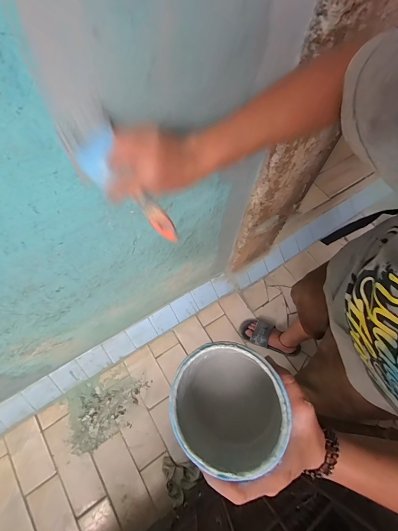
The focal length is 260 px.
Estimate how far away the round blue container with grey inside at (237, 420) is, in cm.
27.9
